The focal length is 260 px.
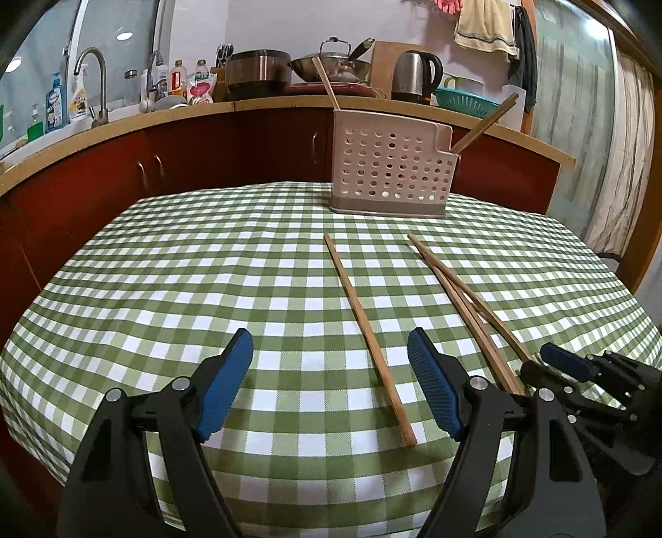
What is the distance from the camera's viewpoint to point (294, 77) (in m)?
0.914

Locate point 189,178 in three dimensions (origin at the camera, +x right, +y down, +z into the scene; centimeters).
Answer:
(-43.6, -27.1, 66.2)

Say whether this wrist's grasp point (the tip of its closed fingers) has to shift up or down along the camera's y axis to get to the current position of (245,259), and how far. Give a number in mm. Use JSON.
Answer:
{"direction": "up", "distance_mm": 43}

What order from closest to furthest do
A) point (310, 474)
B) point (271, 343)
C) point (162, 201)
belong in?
point (310, 474) → point (271, 343) → point (162, 201)

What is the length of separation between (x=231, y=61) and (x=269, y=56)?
15.8cm

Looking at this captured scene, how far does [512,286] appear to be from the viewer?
0.779 feet

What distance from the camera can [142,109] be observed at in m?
0.720

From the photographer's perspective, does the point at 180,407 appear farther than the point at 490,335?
No

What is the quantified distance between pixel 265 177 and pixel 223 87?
572 mm

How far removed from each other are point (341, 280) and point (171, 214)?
0.315 meters

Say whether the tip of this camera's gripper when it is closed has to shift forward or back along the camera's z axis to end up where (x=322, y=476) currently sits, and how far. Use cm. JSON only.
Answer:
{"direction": "back", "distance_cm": 3.2}

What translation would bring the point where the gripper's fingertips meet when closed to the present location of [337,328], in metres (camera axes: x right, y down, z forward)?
(0.005, 0.011, 0.055)

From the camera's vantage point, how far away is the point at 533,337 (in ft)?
0.569

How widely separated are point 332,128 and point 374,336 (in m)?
0.695

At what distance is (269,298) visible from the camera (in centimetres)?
20.9

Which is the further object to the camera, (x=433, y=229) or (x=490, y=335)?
(x=433, y=229)

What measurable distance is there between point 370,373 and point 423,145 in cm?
29.2

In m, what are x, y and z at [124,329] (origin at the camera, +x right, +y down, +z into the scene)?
(-0.174, 0.052, 0.158)

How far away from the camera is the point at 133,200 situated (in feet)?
1.571

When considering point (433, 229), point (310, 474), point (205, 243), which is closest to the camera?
point (310, 474)

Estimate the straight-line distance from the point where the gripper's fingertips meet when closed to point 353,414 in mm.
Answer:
52

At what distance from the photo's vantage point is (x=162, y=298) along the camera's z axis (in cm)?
19.4

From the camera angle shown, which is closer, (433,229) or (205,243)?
(205,243)

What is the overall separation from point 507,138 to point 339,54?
62.1cm

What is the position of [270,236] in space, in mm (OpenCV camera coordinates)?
(-72, -37, 296)

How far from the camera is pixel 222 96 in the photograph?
89.6 cm

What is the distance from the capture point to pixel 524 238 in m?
0.347
